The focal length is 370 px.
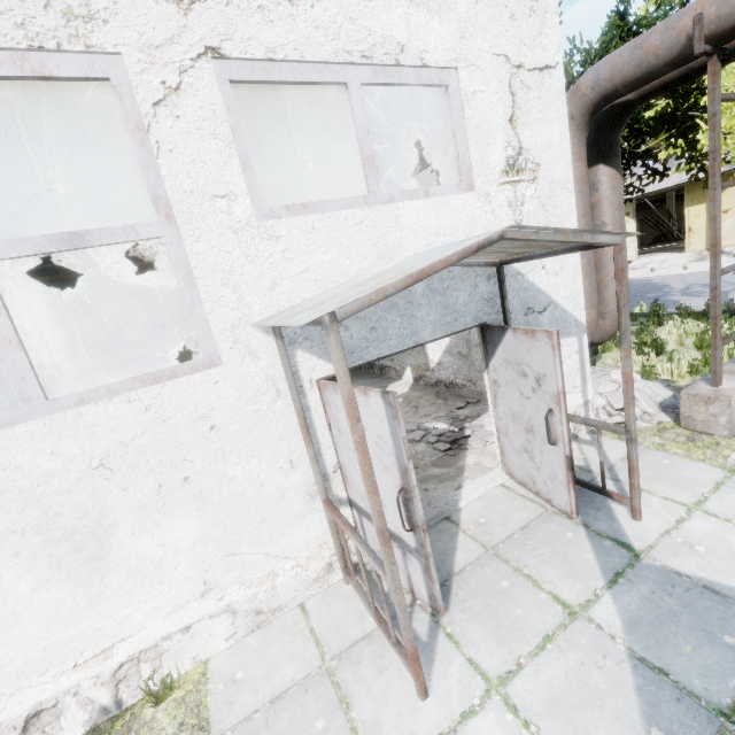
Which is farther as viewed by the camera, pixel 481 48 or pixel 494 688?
pixel 481 48

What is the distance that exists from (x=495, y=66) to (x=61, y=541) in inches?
258

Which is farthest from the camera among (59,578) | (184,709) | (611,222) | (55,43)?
(611,222)

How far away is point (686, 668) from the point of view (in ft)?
8.64

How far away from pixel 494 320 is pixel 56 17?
4829 millimetres

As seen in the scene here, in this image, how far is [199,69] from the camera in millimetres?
3031

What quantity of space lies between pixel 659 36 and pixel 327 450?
636 centimetres

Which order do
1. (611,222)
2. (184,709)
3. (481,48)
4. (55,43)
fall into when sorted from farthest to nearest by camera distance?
(611,222) > (481,48) > (184,709) > (55,43)

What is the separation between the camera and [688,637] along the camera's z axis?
111 inches

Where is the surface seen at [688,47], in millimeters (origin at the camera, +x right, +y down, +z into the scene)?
(3791, -3777, 4340)

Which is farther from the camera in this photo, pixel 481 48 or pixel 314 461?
pixel 481 48

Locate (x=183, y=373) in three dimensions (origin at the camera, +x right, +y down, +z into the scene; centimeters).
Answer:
(-163, 6, 325)

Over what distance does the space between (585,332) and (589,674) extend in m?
4.44

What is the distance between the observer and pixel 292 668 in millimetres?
3287

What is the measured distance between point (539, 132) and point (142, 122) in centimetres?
461

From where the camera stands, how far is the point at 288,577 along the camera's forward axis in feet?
12.7

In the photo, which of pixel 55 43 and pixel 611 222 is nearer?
pixel 55 43

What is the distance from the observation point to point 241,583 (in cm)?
365

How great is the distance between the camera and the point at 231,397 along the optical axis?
3418 millimetres

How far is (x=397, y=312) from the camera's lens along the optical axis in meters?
4.14

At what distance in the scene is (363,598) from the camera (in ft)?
11.7

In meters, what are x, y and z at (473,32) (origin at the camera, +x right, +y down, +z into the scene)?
(1.21, -3.83, 4.20)

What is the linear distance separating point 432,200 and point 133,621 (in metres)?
5.09
